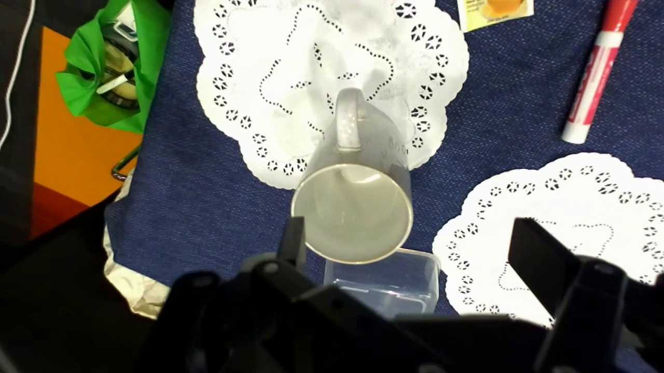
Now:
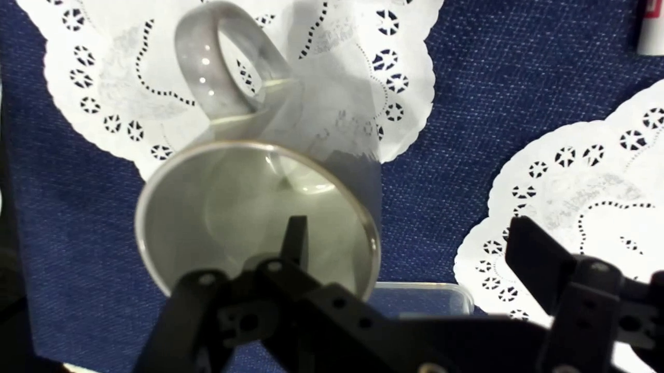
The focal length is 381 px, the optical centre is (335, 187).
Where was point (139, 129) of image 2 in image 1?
[248, 122]
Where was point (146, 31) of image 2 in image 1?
[274, 65]
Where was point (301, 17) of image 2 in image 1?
[374, 78]
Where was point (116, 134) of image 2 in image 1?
[232, 122]
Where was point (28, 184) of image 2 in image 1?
[155, 142]
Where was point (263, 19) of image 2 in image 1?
[351, 74]
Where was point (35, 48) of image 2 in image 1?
[194, 59]
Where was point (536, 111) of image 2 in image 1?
[501, 158]
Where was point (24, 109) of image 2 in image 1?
[171, 94]
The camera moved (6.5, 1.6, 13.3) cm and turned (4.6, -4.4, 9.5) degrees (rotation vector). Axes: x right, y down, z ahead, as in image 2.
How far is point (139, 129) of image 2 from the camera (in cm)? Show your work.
Match in image 1: (248, 122)
Lens distortion: small
Without the rotation = (248, 122) rotated by (-4.6, 4.4, -9.5) degrees = (272, 166)
Shift in x = 272 - 139 = 133 px
Pixels from centre = 272 - 335 = -63 px
Depth = (focal length * move right - pixels from centre * move ahead) / shift = (381 * 6.5 - (-63) * 13.3) / 133 = (2476.5 - (-837.9)) / 133 = 3314.4 / 133 = 24.9 cm
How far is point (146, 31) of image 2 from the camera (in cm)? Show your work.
Match in image 1: (274, 65)
Lens distortion: small
Without the rotation = (274, 65) rotated by (-4.6, 4.4, -9.5) degrees = (288, 108)
Shift in x = 288 - 146 = 142 px
Pixels from centre = 288 - 335 = -47 px
Depth = (focal length * move right - pixels from centre * move ahead) / shift = (381 * 6.5 - (-47) * 13.3) / 142 = (2476.5 - (-625.1)) / 142 = 3101.6 / 142 = 21.8 cm
